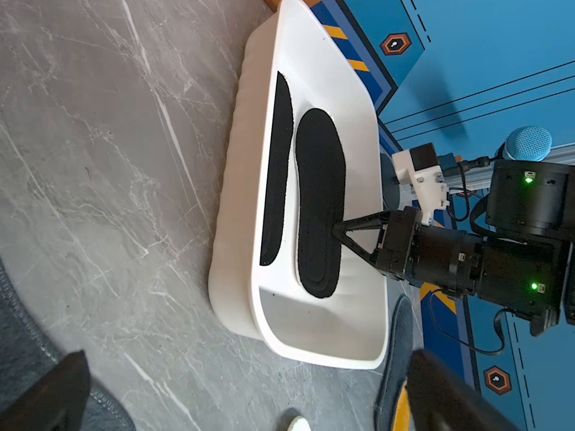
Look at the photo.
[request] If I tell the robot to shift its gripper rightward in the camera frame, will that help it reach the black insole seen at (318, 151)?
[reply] yes
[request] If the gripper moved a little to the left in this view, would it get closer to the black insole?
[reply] no
